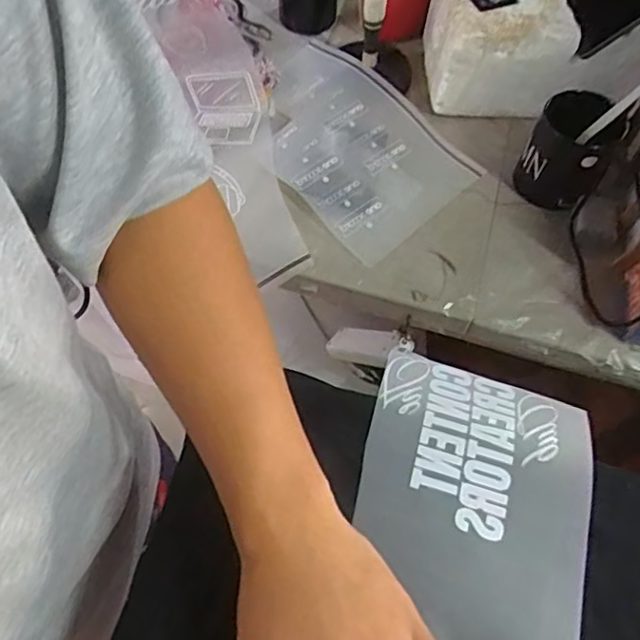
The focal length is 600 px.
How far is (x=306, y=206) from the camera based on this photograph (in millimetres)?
656

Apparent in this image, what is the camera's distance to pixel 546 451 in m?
0.395

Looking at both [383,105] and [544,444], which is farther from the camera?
[383,105]

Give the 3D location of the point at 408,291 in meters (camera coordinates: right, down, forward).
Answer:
(0.089, -0.029, 0.614)

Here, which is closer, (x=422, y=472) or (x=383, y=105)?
(x=422, y=472)

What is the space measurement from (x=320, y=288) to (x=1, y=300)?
428 mm

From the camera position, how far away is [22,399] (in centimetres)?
25.1

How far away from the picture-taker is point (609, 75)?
689 millimetres

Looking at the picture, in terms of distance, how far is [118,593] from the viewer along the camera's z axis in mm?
475

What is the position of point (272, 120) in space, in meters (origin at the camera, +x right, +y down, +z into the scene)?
(-0.059, -0.247, 0.731)

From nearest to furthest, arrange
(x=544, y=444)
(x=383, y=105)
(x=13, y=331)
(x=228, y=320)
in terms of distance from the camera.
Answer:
1. (x=13, y=331)
2. (x=228, y=320)
3. (x=544, y=444)
4. (x=383, y=105)

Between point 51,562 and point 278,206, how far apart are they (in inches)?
17.27

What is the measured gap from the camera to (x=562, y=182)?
25.39 inches

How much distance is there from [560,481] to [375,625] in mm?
153

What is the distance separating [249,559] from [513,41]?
597 millimetres

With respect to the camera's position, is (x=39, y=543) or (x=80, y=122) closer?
(x=80, y=122)

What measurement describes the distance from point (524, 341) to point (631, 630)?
0.299 metres

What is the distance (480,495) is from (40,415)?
0.260m

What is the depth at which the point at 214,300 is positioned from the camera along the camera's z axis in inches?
11.89

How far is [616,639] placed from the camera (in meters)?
0.346

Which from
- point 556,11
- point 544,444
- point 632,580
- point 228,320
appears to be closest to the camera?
point 228,320

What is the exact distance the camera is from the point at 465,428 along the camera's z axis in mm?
404

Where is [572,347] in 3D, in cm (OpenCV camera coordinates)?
(24.5, 2.6, 59.7)
